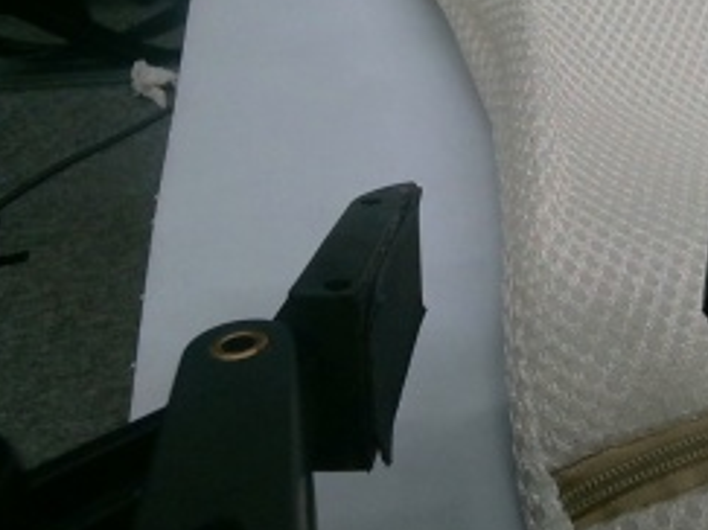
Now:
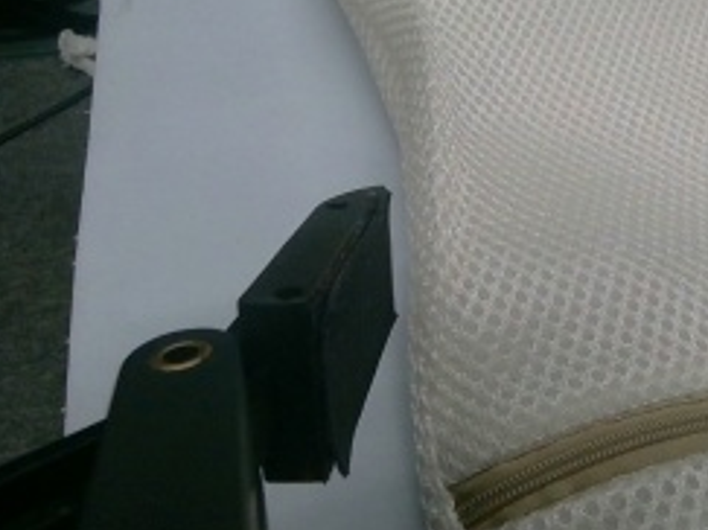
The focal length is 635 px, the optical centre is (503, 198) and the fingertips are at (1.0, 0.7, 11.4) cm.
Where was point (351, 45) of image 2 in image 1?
[440, 31]
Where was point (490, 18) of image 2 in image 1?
[587, 2]
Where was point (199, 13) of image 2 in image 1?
out of view
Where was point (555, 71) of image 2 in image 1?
[653, 57]
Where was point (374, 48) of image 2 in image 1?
[466, 27]
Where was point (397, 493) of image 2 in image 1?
[491, 481]
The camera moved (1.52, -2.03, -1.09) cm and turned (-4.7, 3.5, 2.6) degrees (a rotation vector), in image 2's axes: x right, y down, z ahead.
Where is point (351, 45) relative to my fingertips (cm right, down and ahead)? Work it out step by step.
In image 1: (440, 31)
Lens distortion: small
With the camera's turn undone = (440, 31) rotated by (4.7, -3.5, -2.6) degrees = (389, -24)
Disparity in y = -24 - 45 = -69 px
Pixels from centre = -24 - 198 = -222 px
Depth = (focal length × move down - pixels from centre × move ahead) / disparity = (635 × (-2.03) - (-222) × (-1.09)) / (-69) = (-1289.05 - 241.98) / (-69) = -1531.03 / (-69) = 22.2 cm
Right of the camera = (x - centre x) × depth / focal length = (351 - 503) × 22.2 / 635 = -5.3 cm
Down from the camera = (y - centre y) × depth / focal length = (45 - 198) × 22.2 / 635 = -5.3 cm
From the fingertips = (right, down, depth) - fingertips = (-5.3, -5.3, 22.2) - (1.0, 0.7, 11.4) = (-6.3, -6.0, 10.8) cm
Between the fingers? no
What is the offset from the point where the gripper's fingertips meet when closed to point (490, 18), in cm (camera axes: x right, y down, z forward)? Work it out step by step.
In image 1: (587, 2)
Lens distortion: small
With the camera's turn undone = (587, 2) rotated by (4.7, -3.5, -2.6) degrees = (539, -58)
Disparity in y = -58 - 18 = -76 px
Pixels from centre = -58 - 198 = -256 px
Depth = (focal length × move down - pixels from centre × move ahead) / disparity = (635 × (-2.03) - (-256) × (-1.09)) / (-76) = (-1289.05 - 279.04) / (-76) = -1568.09 / (-76) = 20.6 cm
Right of the camera = (x - centre x) × depth / focal length = (490 - 503) × 20.6 / 635 = -0.4 cm
Down from the camera = (y - centre y) × depth / focal length = (18 - 198) × 20.6 / 635 = -5.8 cm
From the fingertips = (right, down, depth) - fingertips = (-0.4, -5.8, 20.6) - (1.0, 0.7, 11.4) = (-1.4, -6.5, 9.2) cm
Between the fingers? no
